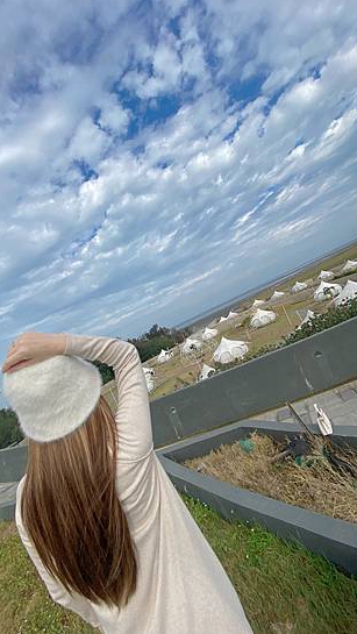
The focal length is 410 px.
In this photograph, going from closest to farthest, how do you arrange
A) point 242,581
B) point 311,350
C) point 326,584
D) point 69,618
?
1. point 326,584
2. point 242,581
3. point 69,618
4. point 311,350

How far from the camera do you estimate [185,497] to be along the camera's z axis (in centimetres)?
467

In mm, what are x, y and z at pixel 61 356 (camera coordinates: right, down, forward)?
(-320, 109, 1109)

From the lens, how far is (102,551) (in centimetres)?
120

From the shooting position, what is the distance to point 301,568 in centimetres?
266

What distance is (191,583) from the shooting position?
129cm

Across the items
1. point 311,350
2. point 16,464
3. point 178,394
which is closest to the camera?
point 311,350

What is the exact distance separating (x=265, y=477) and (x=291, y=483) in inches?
14.4

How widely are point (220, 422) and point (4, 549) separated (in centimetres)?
443

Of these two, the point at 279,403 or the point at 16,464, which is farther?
the point at 16,464

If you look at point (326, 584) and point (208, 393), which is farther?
point (208, 393)

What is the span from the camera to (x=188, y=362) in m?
34.9

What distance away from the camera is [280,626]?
244cm

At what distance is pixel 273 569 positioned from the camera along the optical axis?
9.29 feet

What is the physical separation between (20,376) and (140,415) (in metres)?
0.37

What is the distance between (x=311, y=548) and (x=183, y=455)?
3.08m

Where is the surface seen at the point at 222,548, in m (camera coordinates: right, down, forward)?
(0.36, 1.90, 3.38)

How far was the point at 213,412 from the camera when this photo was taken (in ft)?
28.4

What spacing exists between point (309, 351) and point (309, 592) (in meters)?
5.50

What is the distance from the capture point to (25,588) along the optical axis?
185 inches

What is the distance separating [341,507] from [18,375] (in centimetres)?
279

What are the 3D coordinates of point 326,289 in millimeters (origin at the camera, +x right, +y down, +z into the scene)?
(14020, -2600, 38750)

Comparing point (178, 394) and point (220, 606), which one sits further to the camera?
point (178, 394)
